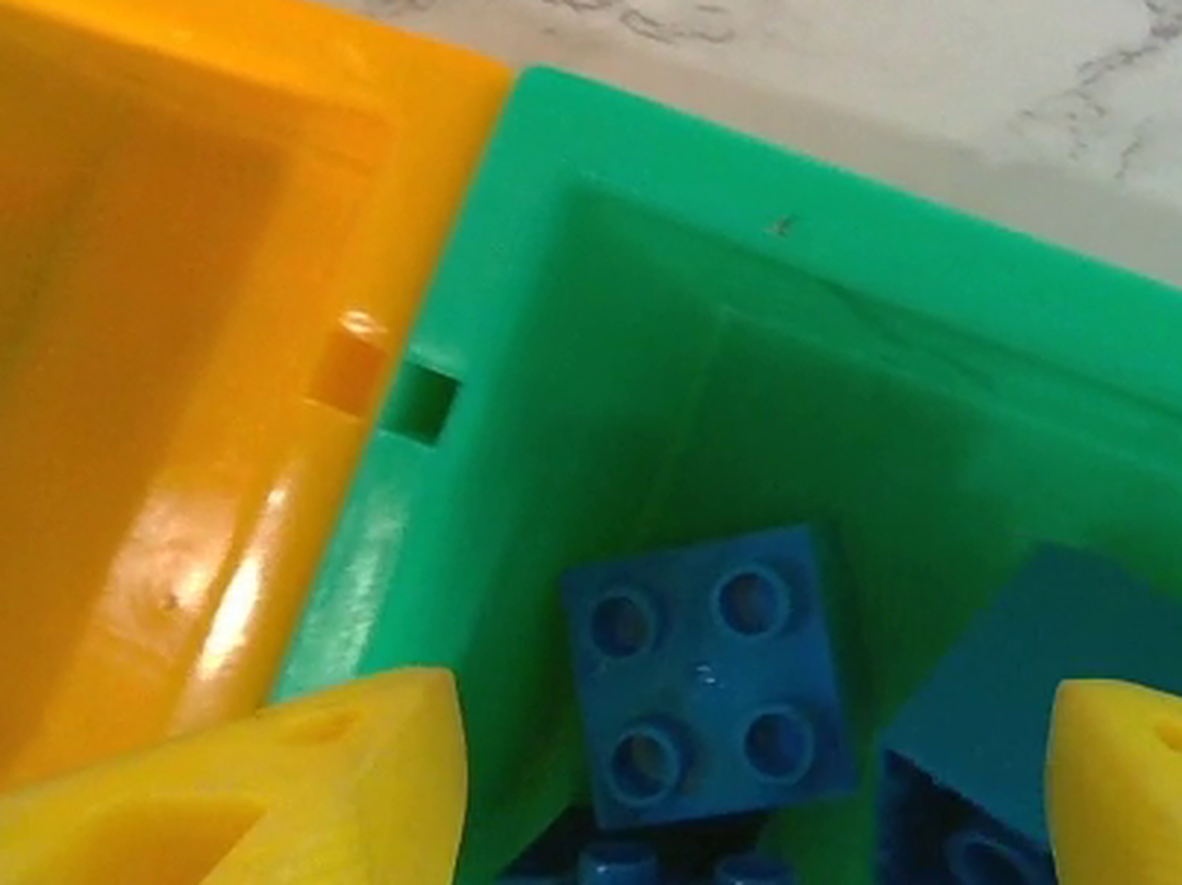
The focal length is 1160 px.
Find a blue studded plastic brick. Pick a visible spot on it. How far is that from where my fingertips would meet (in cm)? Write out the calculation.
Where the fingertips would meet: at (756, 735), depth: about 9.3 cm
Blue studded plastic brick: at (707, 683), depth: about 13.7 cm
Ahead = object depth - fingertip depth = 13.7 - 9.3 = 4.4 cm
Right of the fingertips: about -0.6 cm
Down from the fingertips: about 1.1 cm
Total distance = sqrt(ahead^2 + right^2 + down^2) = sqrt(4.4^2 + (-0.6)^2 + 1.1^2) = 4.6 cm
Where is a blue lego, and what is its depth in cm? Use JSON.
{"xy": [962, 854], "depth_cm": 12.3}
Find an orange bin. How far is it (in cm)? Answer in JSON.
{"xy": [133, 198], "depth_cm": 20.7}
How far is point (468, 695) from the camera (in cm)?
12.6
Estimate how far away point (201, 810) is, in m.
0.070
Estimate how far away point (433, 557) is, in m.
0.108
